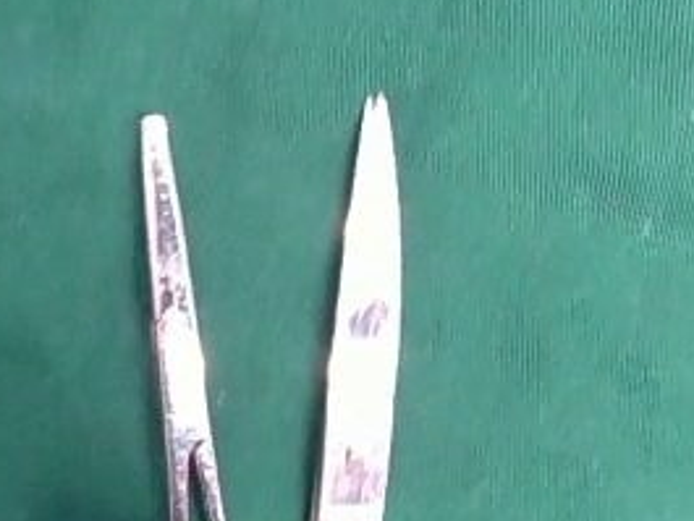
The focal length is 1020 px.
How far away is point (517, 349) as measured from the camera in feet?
0.50

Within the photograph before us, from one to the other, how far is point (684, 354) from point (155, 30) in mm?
96

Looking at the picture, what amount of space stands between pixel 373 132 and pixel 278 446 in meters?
0.04

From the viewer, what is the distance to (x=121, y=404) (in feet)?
0.43

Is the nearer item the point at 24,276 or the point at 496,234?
the point at 24,276

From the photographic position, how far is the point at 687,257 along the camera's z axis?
6.18 inches

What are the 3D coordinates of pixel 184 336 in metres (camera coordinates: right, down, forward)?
(-0.021, 0.010, 0.132)

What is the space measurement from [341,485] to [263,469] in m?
0.01

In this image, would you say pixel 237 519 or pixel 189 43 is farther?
pixel 237 519

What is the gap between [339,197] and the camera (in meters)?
0.13

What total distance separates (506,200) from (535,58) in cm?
1.8

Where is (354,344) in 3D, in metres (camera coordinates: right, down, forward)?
(0.001, 0.012, 0.141)

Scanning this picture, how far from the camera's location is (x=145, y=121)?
0.399 ft

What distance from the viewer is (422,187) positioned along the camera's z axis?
5.43 inches

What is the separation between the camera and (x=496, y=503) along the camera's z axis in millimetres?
161

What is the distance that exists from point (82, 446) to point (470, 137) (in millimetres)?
65

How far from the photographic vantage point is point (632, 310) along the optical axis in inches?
6.19

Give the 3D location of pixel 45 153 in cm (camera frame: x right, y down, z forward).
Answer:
(-3.5, -1.2, 11.9)

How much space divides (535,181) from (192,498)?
6.4 cm

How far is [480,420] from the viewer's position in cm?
15.5
